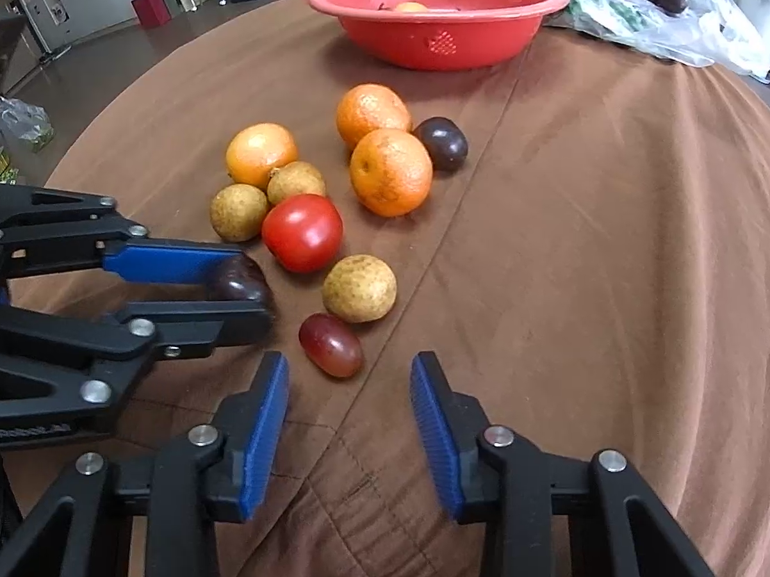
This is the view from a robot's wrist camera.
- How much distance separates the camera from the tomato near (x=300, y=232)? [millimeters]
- It's about 151 mm away.
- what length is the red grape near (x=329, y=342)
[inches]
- Around 1.0 in, longest side.
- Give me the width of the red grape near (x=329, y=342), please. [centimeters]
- 1.7 cm or so.
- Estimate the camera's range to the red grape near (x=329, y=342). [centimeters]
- It's roughly 13.0 cm from the lens.
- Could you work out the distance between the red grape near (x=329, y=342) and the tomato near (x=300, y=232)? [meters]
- 0.045 m or so.
